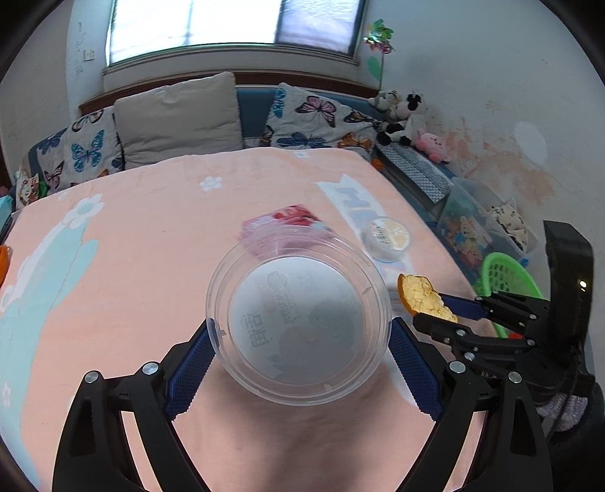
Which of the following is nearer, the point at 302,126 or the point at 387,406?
the point at 387,406

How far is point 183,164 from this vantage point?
38.7cm

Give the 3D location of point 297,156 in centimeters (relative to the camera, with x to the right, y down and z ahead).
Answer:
(-0.8, -21.1, 45.8)

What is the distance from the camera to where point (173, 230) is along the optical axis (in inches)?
10.69

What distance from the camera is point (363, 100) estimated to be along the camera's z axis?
1111 mm

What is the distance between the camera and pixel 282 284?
120mm

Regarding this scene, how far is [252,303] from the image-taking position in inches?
4.47

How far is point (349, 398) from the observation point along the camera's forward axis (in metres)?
0.173

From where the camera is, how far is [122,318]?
0.595 ft

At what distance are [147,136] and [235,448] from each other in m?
1.119

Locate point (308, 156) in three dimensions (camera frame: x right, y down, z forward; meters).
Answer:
(0.014, -0.219, 0.472)

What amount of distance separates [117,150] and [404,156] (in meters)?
1.434

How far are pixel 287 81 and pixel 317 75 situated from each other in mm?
278

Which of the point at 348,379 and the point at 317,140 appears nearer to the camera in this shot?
the point at 348,379

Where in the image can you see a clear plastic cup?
[299,322]

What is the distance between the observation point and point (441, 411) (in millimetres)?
52

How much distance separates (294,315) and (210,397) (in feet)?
0.392

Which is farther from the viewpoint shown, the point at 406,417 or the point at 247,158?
the point at 247,158
